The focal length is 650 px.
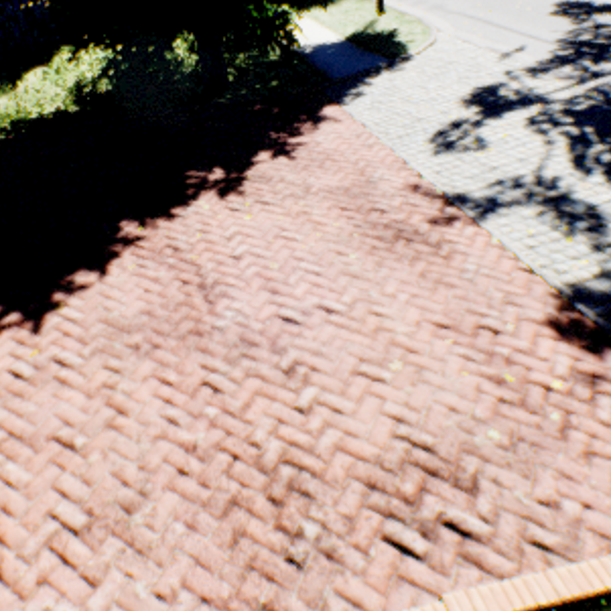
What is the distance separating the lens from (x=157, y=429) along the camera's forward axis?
18.2 ft

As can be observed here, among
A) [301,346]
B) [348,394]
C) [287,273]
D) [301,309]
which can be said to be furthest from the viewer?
[287,273]

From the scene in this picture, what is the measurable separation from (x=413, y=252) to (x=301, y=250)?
125cm

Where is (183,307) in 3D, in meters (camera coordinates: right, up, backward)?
(-1.30, 0.00, -6.88)

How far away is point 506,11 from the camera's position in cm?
1486

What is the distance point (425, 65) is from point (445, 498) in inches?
385

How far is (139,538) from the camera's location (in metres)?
4.75

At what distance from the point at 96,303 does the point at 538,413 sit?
4.31 meters

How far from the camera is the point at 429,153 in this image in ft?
31.9

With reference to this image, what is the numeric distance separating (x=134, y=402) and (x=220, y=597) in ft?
6.12

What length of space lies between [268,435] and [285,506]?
2.13ft

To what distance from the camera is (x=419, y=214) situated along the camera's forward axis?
27.5 feet

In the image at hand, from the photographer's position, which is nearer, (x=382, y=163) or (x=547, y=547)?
(x=547, y=547)

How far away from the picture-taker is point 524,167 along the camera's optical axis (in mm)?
8915

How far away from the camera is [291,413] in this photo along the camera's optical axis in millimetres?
5694

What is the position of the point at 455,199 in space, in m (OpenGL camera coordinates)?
(1.87, 1.40, -8.57)

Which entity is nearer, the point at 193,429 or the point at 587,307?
the point at 193,429

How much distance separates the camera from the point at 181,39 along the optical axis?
14.5 meters

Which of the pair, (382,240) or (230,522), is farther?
(382,240)

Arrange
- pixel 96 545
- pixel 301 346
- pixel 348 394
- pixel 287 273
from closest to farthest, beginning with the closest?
pixel 96 545 → pixel 348 394 → pixel 301 346 → pixel 287 273

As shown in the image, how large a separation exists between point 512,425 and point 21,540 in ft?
12.2

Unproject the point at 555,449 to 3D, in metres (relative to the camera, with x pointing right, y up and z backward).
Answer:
(1.77, -0.97, -5.43)

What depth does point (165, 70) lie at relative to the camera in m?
14.0
